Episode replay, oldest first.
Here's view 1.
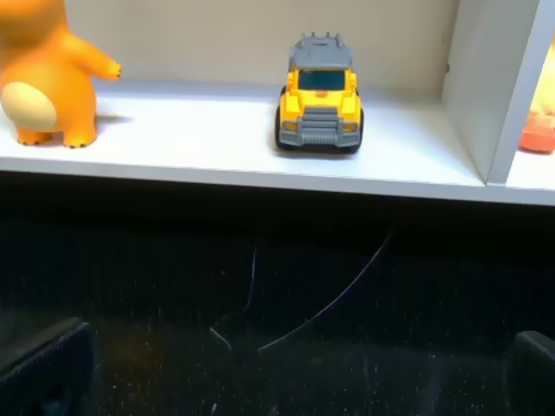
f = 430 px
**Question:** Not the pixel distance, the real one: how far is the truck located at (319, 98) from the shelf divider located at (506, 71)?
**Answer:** ~0.115 m.

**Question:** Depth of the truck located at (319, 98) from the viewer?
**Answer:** ~0.290 m.

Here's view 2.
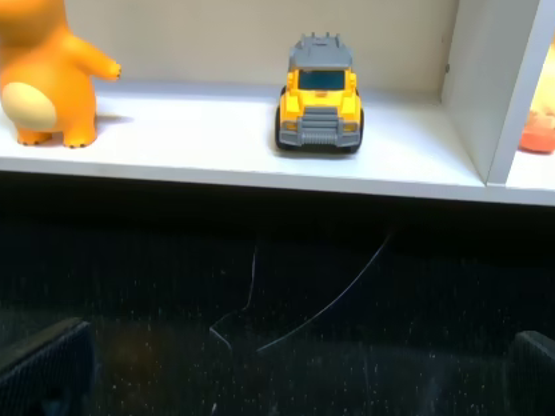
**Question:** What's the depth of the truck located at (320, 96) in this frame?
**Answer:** ~0.291 m.

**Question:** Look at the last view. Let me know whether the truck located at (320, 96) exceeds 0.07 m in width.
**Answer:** Nope.

